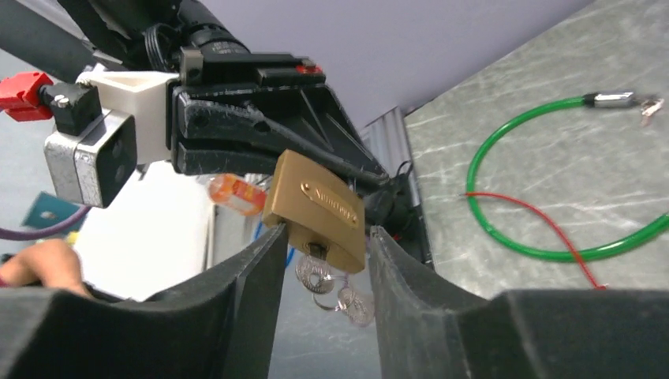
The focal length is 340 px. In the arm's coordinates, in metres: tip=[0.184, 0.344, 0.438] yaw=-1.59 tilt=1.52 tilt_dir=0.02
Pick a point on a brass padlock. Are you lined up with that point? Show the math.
Brass padlock: pixel (312, 201)
Spot straight below the gripper: (573, 360)
Error right in the image ~ -0.011 m
Error up in the image ~ 0.020 m
Image right, in the arm's axes = (cos(yaw), sin(yaw)) = (cos(-1.59), sin(-1.59)) = (-0.019, -1.000)
Image up, in the arm's axes = (-sin(yaw), cos(yaw)) = (1.000, -0.019)
Move = error right * image right + error up * image up = -0.011 * (-0.019, -1.000) + 0.020 * (1.000, -0.019) = (0.020, 0.011) m
Target = tip + move = (0.184, 0.344) + (0.020, 0.011) = (0.204, 0.355) m
Distance to move = sqrt(0.020**2 + 0.011**2) = 0.023 m
Lined up (within 0.02 m)? 0.023 >= 0.02, so no
